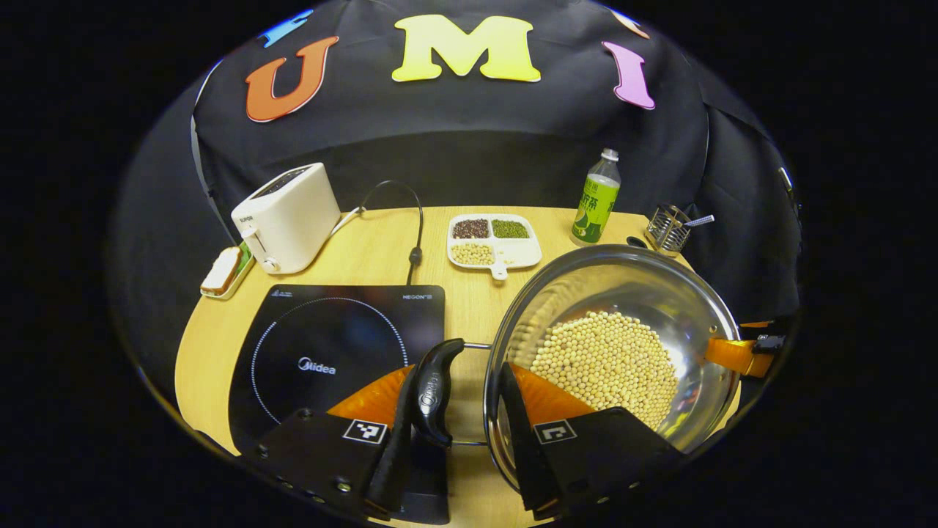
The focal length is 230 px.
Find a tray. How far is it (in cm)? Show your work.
Pixel: (516, 251)
Edges: (447, 246), (539, 246)
Apparent size = 539 - 447 = 92 px
Physical size: about 15.3 cm
Distance from the camera = focal length * physical size / apparent size = 230 * 15.3 / 92 = 38.2 cm
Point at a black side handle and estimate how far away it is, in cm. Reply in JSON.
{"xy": [431, 394], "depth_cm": 10.5}
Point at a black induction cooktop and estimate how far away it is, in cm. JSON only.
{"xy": [333, 334], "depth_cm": 21.1}
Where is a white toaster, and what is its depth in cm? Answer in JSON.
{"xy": [284, 217], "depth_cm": 27.3}
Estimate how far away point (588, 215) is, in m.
0.34
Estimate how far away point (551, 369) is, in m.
0.17
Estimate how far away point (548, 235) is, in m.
0.41
